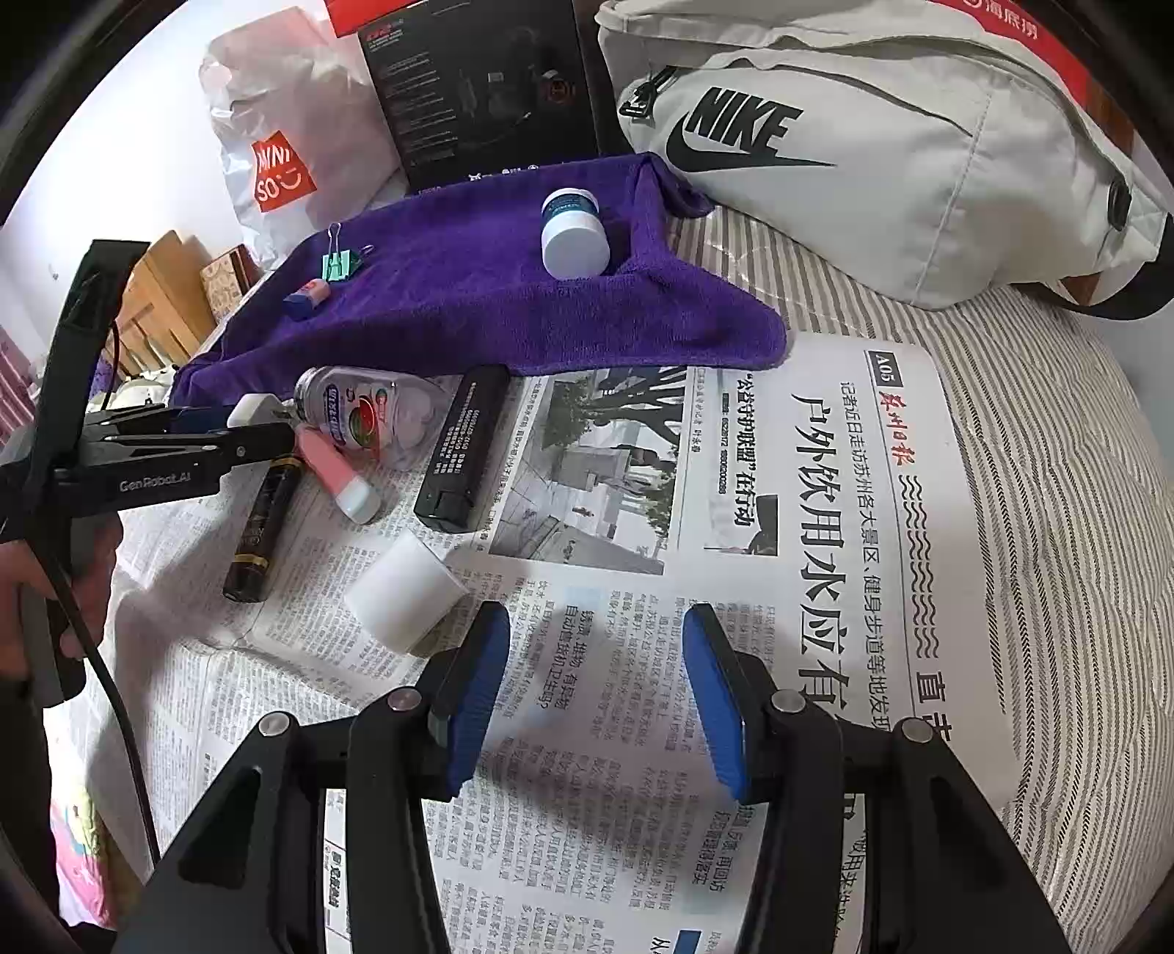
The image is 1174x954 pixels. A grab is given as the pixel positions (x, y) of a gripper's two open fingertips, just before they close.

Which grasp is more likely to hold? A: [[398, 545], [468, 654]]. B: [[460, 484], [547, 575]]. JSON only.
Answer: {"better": "A", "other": "misses"}

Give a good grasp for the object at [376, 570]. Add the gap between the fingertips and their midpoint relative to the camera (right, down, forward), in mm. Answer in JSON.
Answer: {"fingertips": [[371, 675], [479, 547]], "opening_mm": 57, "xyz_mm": [-56, 36, 136]}

